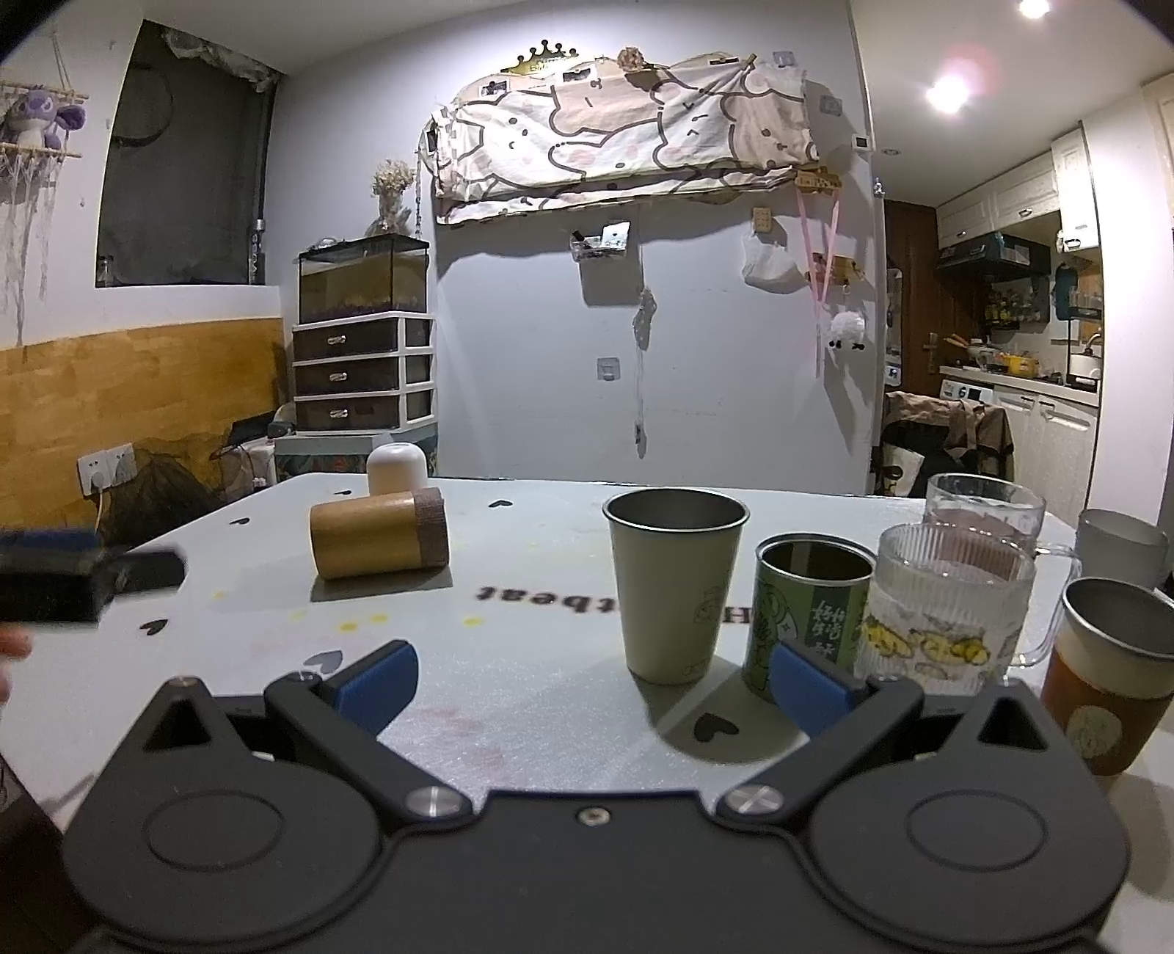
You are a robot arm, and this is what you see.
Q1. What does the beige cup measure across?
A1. 66 mm

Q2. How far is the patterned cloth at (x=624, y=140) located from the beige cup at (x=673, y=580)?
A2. 1227 mm

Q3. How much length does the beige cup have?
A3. 120 mm

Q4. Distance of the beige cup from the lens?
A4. 290 mm

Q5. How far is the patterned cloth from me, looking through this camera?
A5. 1099 mm

